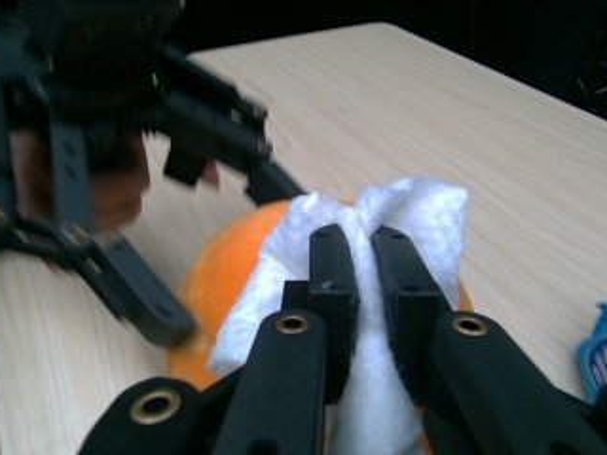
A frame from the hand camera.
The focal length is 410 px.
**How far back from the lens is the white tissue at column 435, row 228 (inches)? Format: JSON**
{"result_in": 4.4}

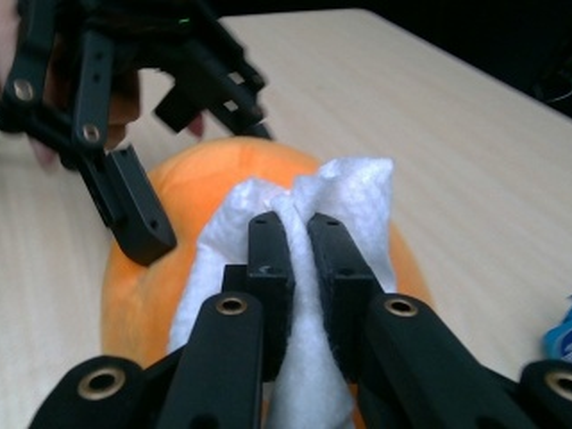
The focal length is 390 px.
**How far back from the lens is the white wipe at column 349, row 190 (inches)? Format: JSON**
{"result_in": 4.7}

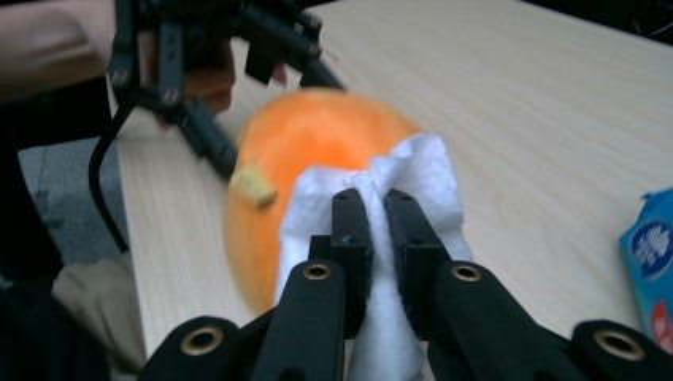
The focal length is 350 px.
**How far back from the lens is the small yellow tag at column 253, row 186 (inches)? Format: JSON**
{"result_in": 4.8}

